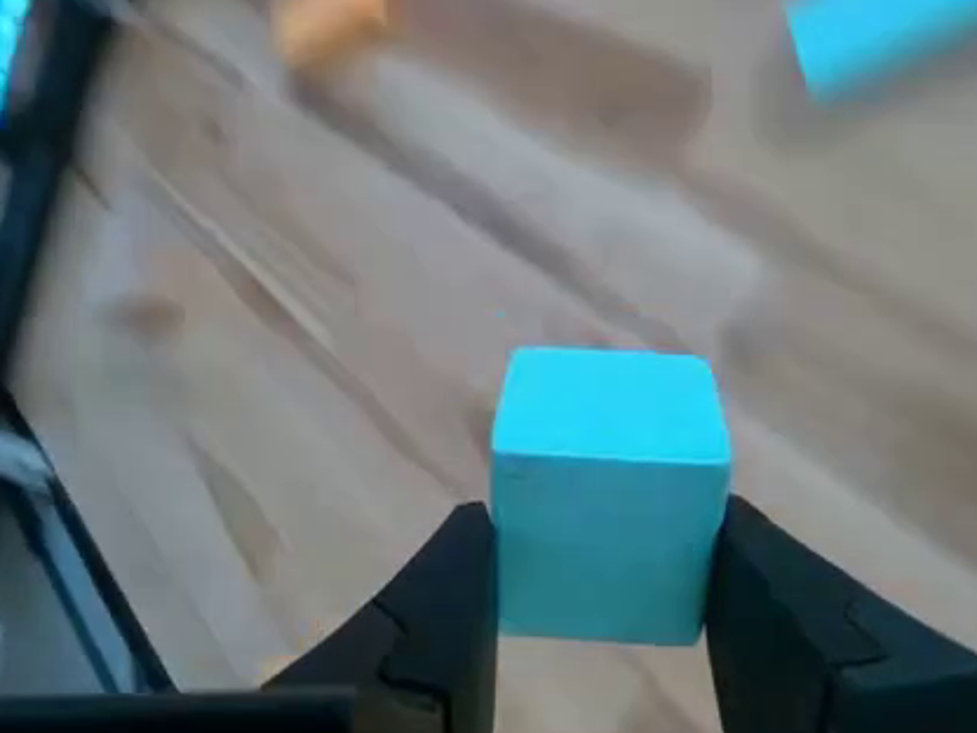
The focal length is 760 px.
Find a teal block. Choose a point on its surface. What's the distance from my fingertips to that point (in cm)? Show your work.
Where the fingertips would meet: at (594, 533), depth ≈ 10.9 cm
Teal block: at (611, 435), depth ≈ 9.5 cm
Ahead = object depth - fingertip depth = 9.5 - 10.9 = -1.4 cm
Right of the fingertips ≈ 0.1 cm
Down from the fingertips ≈ -1.4 cm
Total distance = sqrt(ahead^2 + right^2 + down^2) = sqrt((-1.4)^2 + 0.1^2 + (-1.4)^2) = 2.0 cm
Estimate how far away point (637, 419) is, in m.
0.10
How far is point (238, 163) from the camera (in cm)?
42.2
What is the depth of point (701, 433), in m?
0.10
